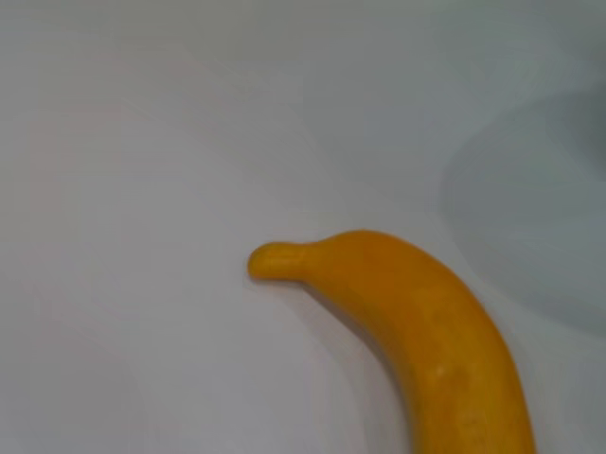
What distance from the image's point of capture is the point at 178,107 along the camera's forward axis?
298mm

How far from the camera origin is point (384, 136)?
28.0 centimetres

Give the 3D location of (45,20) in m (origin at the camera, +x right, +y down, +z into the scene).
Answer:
(-0.149, -0.124, 0.345)

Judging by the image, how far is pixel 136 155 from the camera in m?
0.282

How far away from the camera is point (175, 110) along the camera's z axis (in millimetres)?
298

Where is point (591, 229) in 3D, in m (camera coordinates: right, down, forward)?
(0.126, 0.000, 0.249)

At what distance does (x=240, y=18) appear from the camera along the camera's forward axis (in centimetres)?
33.5

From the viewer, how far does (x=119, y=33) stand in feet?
1.097

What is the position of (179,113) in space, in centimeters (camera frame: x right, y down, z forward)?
(-6.0, -5.9, 29.6)

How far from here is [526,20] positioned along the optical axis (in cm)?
32.3

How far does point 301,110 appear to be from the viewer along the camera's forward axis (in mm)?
293

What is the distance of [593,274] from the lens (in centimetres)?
23.7
